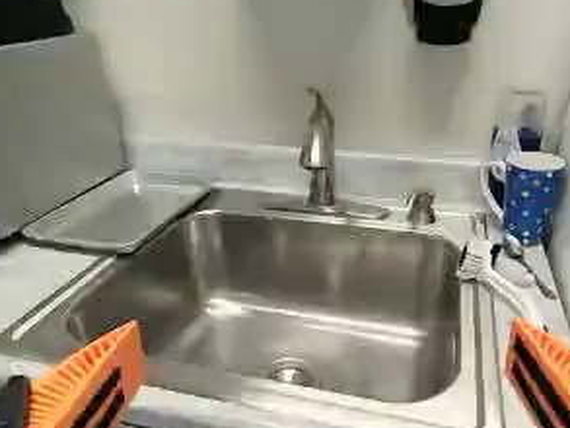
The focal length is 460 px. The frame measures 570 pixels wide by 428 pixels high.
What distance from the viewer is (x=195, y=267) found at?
0.906 meters

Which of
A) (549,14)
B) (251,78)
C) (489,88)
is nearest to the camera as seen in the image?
(549,14)

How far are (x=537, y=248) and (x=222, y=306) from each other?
576mm

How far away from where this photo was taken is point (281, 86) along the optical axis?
0.907 m

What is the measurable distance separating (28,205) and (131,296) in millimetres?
260

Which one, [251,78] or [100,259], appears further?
[251,78]

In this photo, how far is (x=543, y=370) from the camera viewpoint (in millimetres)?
142

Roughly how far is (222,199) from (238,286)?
17.6 cm

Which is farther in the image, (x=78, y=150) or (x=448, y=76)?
(x=78, y=150)

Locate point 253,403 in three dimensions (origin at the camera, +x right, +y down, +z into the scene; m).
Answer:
(-0.032, 0.198, 0.481)

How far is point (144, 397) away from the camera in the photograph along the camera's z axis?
19.79 inches

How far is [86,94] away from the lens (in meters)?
0.932

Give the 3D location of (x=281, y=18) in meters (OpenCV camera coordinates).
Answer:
(-0.005, -0.356, 0.854)

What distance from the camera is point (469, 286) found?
62.7 cm

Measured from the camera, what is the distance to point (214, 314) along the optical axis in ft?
2.952

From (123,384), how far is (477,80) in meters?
0.788

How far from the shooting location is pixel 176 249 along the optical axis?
33.72 inches

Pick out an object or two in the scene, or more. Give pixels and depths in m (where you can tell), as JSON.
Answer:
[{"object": "microwave", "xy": [32, 121], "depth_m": 0.817}, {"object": "white brush", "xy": [506, 285], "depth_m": 0.588}, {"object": "sink", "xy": [294, 306], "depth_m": 0.878}, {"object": "faucet", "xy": [320, 146]}, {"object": "flat metallic tray", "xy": [121, 213], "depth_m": 0.894}]
